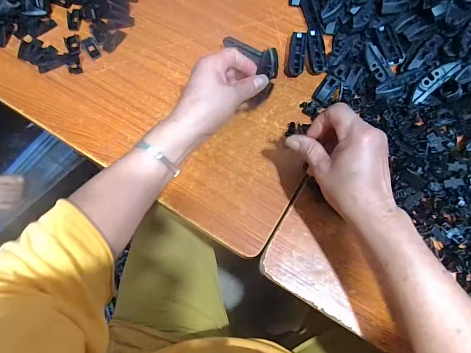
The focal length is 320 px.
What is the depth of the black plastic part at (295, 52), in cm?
46.4
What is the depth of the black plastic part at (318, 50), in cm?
46.2
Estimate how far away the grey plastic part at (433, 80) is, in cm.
40.2
